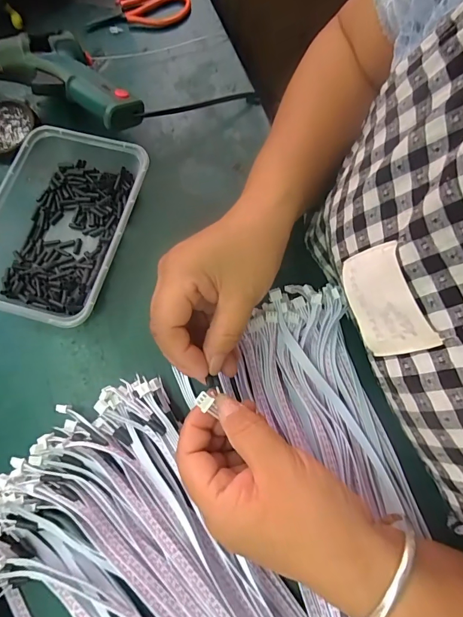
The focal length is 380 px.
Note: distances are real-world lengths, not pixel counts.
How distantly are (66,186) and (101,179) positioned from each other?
3.5 centimetres

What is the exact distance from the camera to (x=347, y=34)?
279mm

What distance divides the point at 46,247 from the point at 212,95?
0.225m

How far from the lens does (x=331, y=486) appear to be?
0.201 meters

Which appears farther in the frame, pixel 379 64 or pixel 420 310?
pixel 379 64

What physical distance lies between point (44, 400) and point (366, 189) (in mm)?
272

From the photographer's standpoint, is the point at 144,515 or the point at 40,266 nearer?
the point at 144,515

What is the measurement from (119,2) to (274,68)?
595 millimetres

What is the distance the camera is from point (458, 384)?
0.193 m

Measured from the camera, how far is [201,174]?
0.345 m

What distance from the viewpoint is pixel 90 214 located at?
331 millimetres

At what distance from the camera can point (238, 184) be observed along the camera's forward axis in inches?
13.88

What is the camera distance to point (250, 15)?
762 millimetres

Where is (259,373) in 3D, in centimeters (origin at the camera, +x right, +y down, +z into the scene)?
(2.1, 4.9, 29.6)

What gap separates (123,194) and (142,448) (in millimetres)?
212

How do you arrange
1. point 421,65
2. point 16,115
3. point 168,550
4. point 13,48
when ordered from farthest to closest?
point 16,115, point 13,48, point 168,550, point 421,65

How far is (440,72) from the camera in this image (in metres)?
0.181

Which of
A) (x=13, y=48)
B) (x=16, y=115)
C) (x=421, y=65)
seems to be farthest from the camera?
(x=16, y=115)

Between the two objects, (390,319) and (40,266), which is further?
(40,266)

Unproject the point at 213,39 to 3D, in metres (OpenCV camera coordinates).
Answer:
(-0.019, -0.284, 0.382)

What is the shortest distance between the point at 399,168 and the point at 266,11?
79.3cm

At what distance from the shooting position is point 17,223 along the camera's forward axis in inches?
13.63

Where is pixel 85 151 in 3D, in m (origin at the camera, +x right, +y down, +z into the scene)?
(-0.132, -0.142, 0.325)
